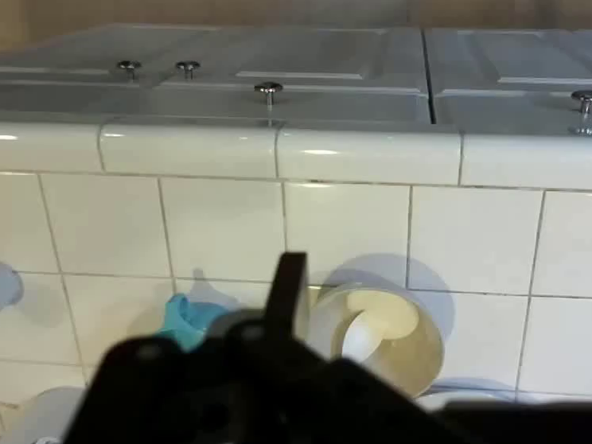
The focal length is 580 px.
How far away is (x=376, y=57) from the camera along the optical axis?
0.868 meters

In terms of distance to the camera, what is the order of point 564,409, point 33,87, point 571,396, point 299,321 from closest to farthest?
1. point 564,409
2. point 299,321
3. point 571,396
4. point 33,87

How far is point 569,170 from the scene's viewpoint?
0.457m

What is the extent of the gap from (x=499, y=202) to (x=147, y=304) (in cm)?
34.8

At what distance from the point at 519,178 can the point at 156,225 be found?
0.325m

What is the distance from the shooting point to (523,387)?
1.829 feet

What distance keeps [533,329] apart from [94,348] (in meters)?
0.438

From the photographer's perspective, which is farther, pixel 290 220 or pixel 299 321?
pixel 290 220

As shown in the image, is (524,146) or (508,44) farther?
(508,44)

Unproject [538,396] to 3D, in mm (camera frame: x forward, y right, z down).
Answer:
(559, 239, 173)

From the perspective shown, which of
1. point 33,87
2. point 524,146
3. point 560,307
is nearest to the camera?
point 524,146

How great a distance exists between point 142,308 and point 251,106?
0.751ft

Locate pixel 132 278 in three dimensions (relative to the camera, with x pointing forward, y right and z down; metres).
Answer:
(0.580, -0.155, 0.053)

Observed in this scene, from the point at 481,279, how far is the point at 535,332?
0.254 ft

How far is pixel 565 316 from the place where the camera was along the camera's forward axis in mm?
516

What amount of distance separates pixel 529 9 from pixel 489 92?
71.0 cm

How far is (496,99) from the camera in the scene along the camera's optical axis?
610mm

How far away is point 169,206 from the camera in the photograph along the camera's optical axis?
53.9 centimetres

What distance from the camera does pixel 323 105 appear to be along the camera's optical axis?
0.607m

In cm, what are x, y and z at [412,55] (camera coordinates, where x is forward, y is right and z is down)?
(89.0, 18.2, -26.0)

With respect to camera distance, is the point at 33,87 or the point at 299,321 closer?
the point at 299,321

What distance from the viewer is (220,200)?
52.7 cm

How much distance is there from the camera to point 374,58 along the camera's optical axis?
868mm
